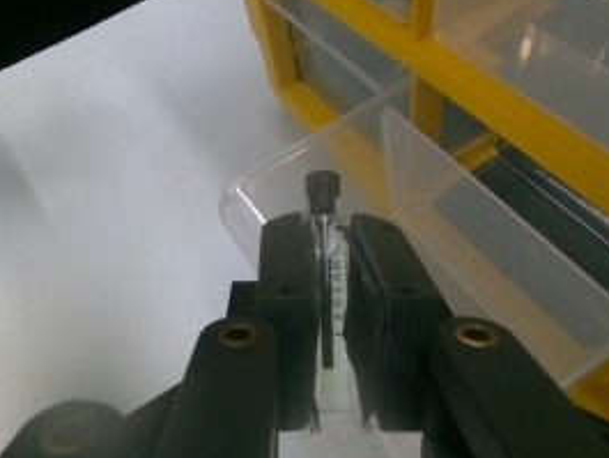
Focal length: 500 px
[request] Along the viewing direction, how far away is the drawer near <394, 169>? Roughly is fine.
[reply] 22cm
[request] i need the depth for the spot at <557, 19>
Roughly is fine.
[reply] 15cm
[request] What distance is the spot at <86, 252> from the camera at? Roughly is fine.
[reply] 31cm
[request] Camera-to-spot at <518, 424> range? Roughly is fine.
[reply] 5cm
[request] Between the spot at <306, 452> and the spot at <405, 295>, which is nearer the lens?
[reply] The spot at <405, 295>
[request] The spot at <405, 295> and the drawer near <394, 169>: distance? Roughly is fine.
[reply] 16cm
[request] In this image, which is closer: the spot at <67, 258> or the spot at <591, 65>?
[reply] The spot at <591, 65>
